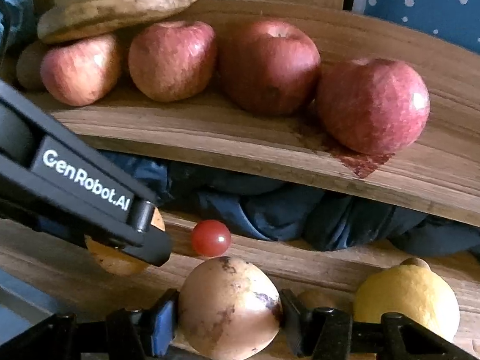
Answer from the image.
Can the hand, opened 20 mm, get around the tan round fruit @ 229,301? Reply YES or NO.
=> NO
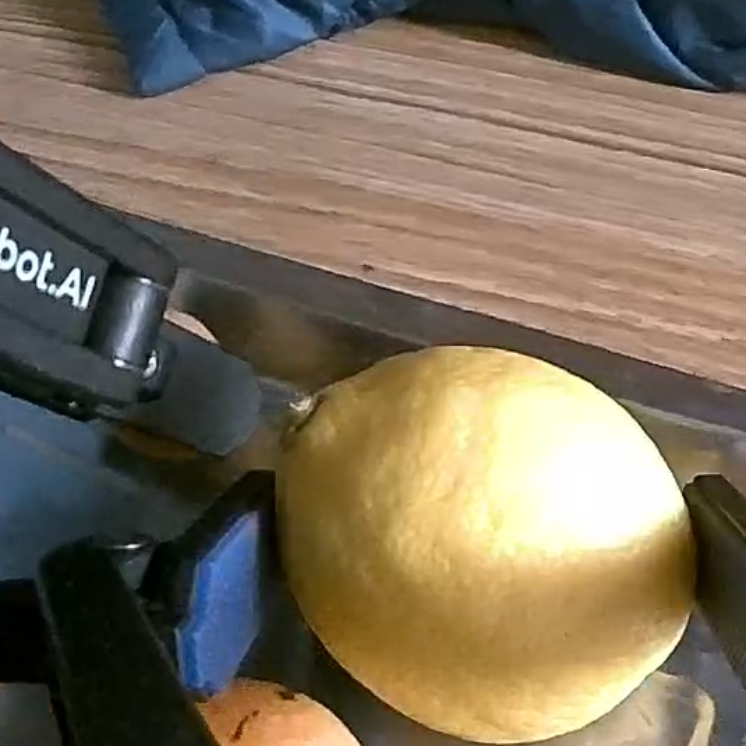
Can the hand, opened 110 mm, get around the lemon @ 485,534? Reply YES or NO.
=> YES
